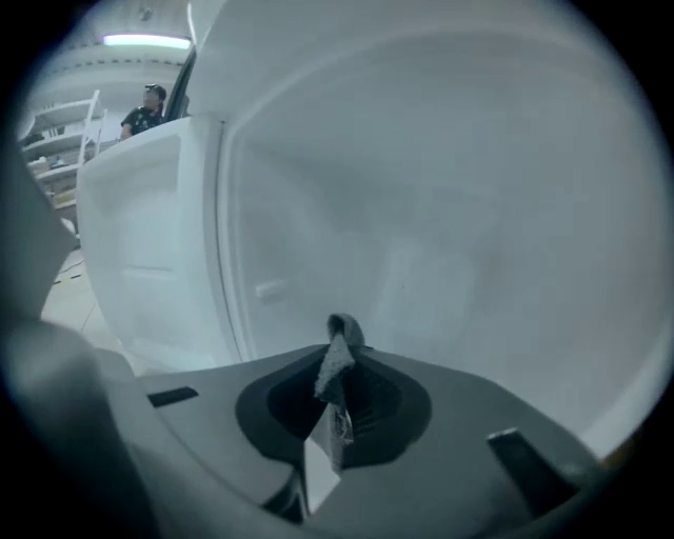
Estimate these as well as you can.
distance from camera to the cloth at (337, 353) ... 9.3 centimeters
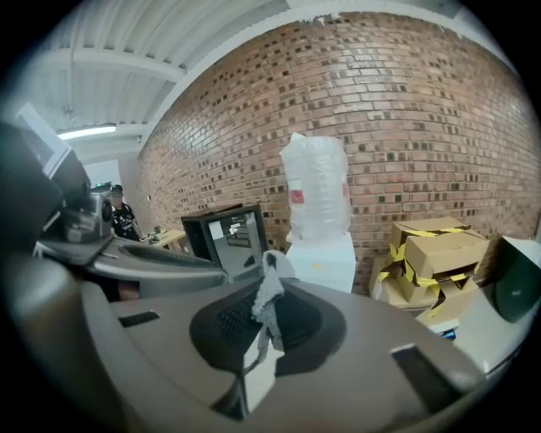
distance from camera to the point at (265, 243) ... 85.5 centimeters
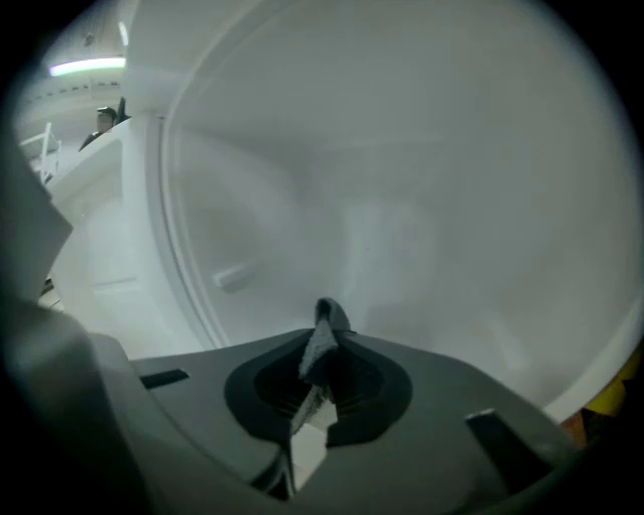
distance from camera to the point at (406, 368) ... 5.2 centimeters
